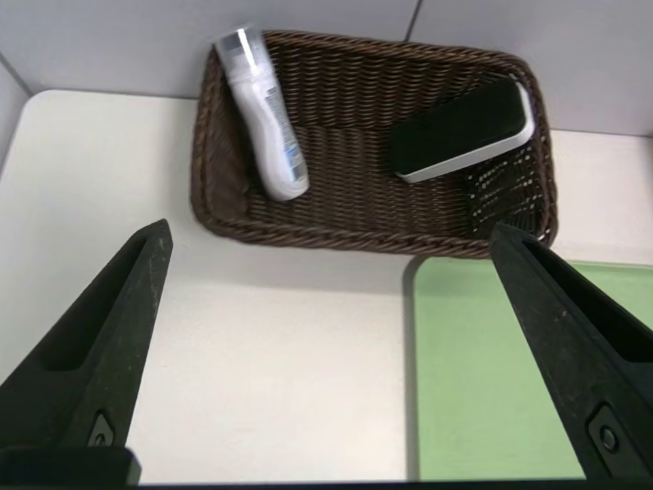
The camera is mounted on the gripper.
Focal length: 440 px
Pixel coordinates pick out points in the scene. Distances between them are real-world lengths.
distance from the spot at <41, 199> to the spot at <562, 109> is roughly 22.0 inches
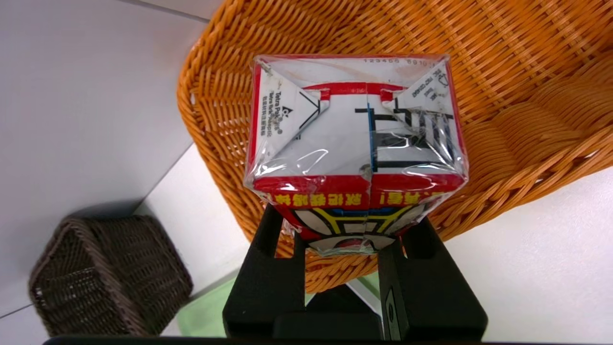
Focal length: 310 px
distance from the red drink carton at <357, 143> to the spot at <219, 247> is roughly 14.9 inches
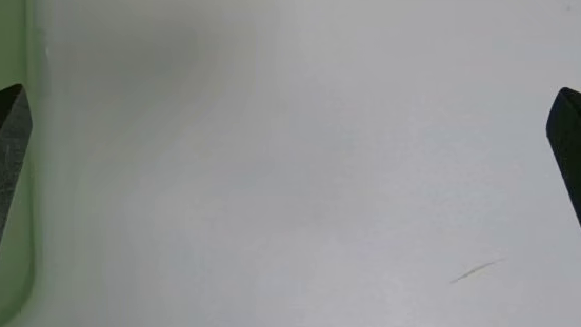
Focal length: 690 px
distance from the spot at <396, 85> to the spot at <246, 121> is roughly 2.8 inches
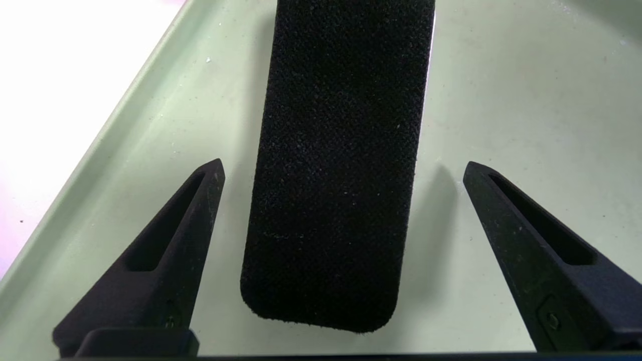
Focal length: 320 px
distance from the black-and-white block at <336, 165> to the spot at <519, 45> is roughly 4.0 inches
